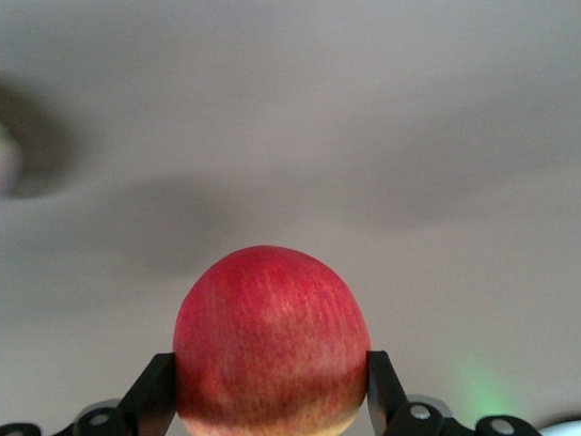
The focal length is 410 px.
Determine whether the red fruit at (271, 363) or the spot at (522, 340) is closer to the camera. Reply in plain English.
The red fruit at (271, 363) is in front.
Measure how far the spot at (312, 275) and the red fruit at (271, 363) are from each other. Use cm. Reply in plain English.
Somewhere around 3.6 cm.
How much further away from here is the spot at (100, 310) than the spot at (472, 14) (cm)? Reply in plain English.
The gap is 10.6 cm.
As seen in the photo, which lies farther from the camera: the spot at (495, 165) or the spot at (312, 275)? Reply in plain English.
That's the spot at (495, 165).
